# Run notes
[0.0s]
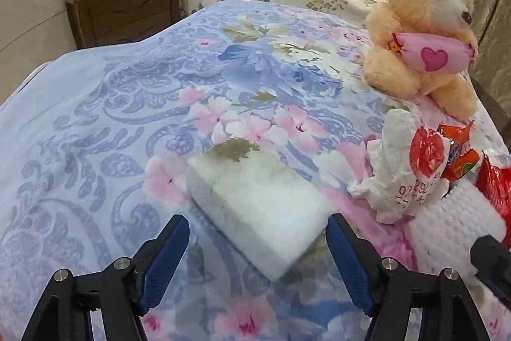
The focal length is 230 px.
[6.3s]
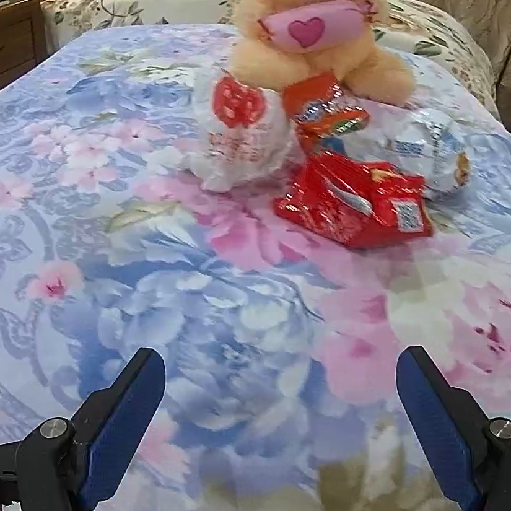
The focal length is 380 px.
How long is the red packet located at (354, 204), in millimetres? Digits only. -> 83
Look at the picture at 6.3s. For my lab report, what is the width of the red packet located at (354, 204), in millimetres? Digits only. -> 49
